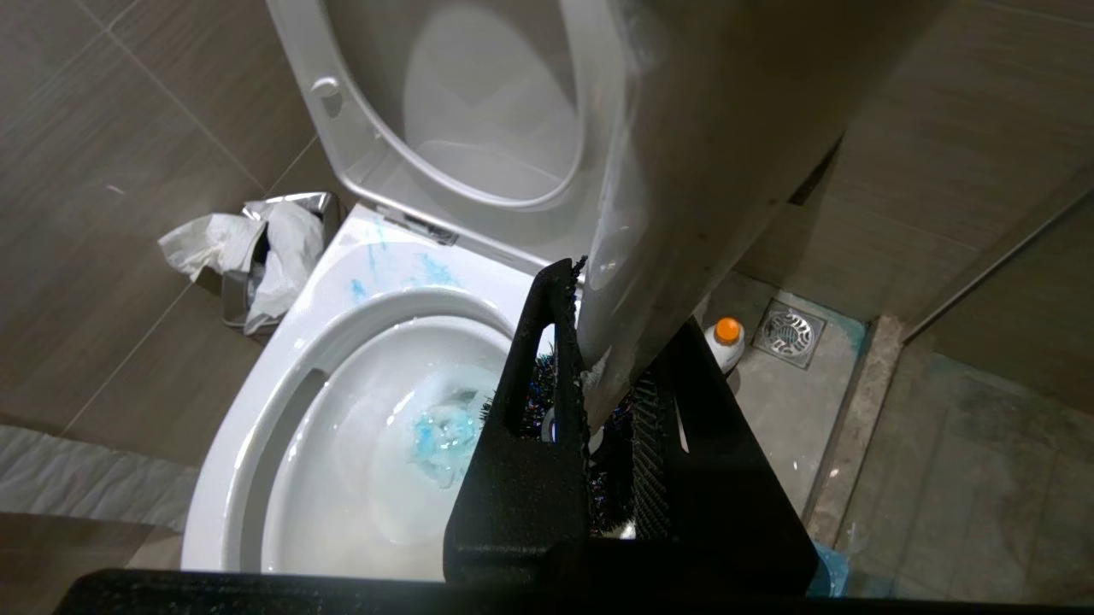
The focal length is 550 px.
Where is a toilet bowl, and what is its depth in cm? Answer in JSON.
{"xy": [461, 90], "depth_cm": 45.5}
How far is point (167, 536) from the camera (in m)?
0.959
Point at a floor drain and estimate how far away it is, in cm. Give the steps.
Pixel: (791, 330)
Edges: (762, 321), (815, 345)
Span in pixels = sqrt((815 - 762)**2 + (345 - 321)**2) = 58 px
Real span ~ 9.9 cm
Distance = focal length * real span / span in pixels = 550 * 9.9 / 58 = 93.9 cm
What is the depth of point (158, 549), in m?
0.948
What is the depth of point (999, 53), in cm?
52.2
